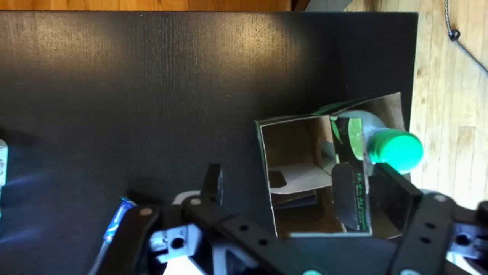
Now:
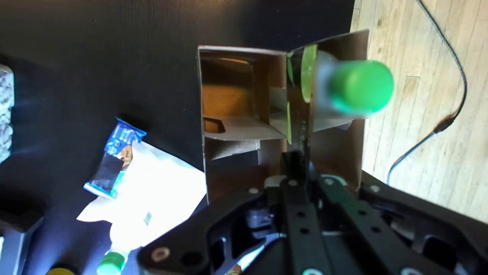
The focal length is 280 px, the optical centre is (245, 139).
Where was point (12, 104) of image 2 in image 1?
[3, 182]
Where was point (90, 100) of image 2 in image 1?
[92, 175]
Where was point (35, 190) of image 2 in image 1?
out of view
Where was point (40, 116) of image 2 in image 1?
[34, 196]
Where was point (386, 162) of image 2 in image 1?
hidden
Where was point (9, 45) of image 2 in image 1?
[7, 115]
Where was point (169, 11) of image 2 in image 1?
[186, 67]
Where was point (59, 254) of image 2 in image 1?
out of view
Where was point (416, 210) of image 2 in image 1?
on the gripper
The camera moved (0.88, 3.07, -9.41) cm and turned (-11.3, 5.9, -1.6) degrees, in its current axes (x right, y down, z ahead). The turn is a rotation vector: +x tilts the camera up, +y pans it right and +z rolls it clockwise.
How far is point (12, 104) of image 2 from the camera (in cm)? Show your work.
Match in image 1: (3, 182)
Lens distortion: small
Corrected for the turn = (3, 182) rotated by (11.3, -5.9, 1.6) degrees = (-50, 120)
Disparity in x = -50 - 12 = -62 px
Pixels from centre = -50 - 245 = -295 px
Depth = (focal length × move right - pixels from centre × move ahead) / disparity = (280 × 0.88 - (-295) × (-9.41)) / (-62) = (246.4 - 2775.95) / (-62) = -2529.55 / (-62) = 40.8 cm
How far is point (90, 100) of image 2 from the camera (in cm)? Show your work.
Match in image 1: (92, 175)
Lens distortion: small
Corrected for the turn = (92, 175) rotated by (11.3, -5.9, 1.6) degrees = (53, 115)
Disparity in x = 53 - 90 = -37 px
Pixels from centre = 53 - 245 = -192 px
Depth = (focal length × move right - pixels from centre × move ahead) / disparity = (280 × 0.88 - (-192) × (-9.41)) / (-37) = (246.4 - 1806.72) / (-37) = -1560.32 / (-37) = 42.2 cm
